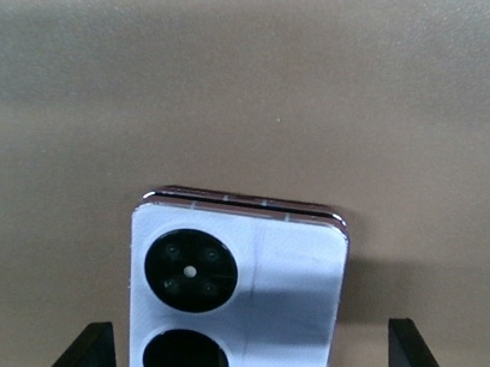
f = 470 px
Calculate the end-effector-frame translation, excluding approach, that aligns the gripper with the phone at (238, 307). Answer in a sentence. -> 5 mm to the left and 8 mm up should do it.
